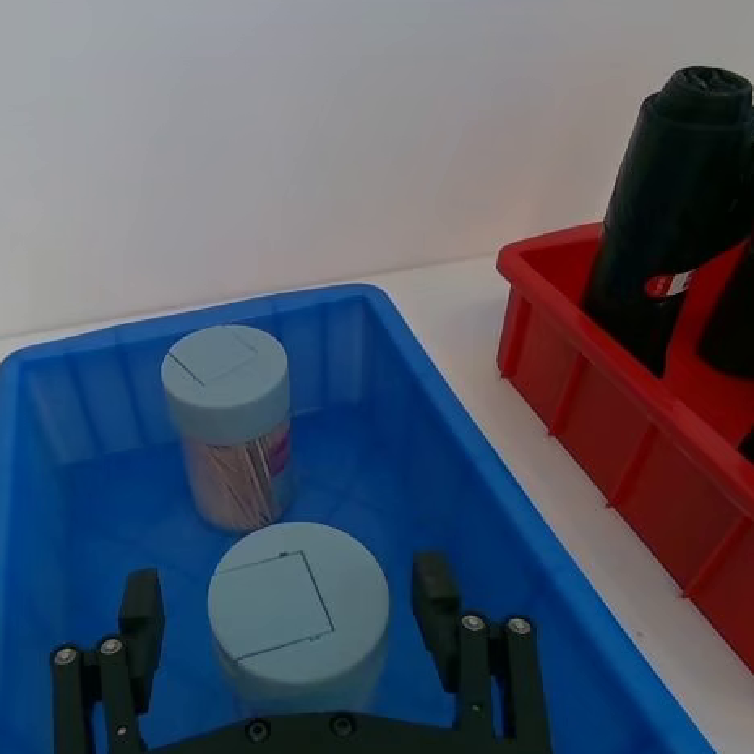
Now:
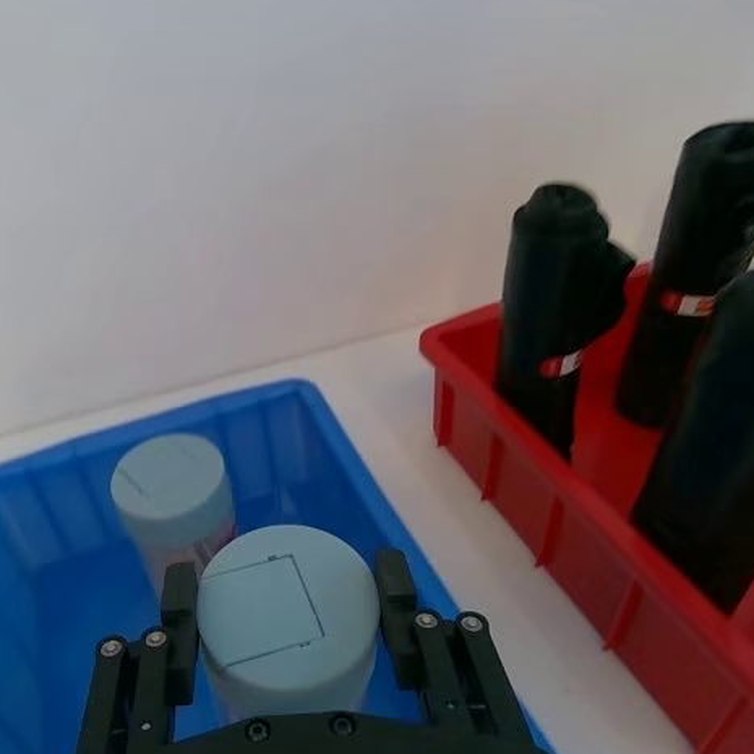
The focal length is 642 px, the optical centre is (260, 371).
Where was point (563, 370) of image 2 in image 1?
[671, 290]
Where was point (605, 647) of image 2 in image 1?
[681, 596]
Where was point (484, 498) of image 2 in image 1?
[550, 434]
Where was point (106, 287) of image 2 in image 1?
[157, 178]
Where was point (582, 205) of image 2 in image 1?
[733, 88]
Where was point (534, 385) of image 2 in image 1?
[632, 306]
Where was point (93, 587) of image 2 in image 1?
[126, 489]
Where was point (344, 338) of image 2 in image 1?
[402, 262]
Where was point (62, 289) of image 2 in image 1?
[110, 175]
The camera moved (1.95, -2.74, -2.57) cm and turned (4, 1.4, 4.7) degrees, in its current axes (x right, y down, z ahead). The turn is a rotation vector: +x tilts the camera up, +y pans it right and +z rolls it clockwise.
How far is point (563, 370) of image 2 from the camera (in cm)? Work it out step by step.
In image 1: (671, 290)
Lens distortion: small
Without the rotation = (671, 290) rotated by (-4, -1.4, -4.7) degrees = (640, 304)
Parallax in x = 640 − 563 = 77 px
Pixels from centre = 640 − 260 = 380 px
Depth = (focal length × move right − pixels from centre × move ahead) ÷ parallax = (642 × 1.95 − 380 × (-2.57)) ÷ 77 = (1251.9 − (-976.6)) ÷ 77 = 2228.5 ÷ 77 = 28.9 cm
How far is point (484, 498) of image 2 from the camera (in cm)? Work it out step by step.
In image 1: (550, 434)
Lens distortion: small
Without the rotation = (550, 434) rotated by (-4, -1.4, -4.7) degrees = (540, 455)
Parallax in x = 540 − 484 = 56 px
Pixels from centre = 540 − 260 = 280 px
Depth = (focal length × move right − pixels from centre × move ahead) ÷ parallax = (642 × 1.95 − 280 × (-2.57)) ÷ 56 = (1251.9 − (-719.6)) ÷ 56 = 1971.5 ÷ 56 = 35.2 cm
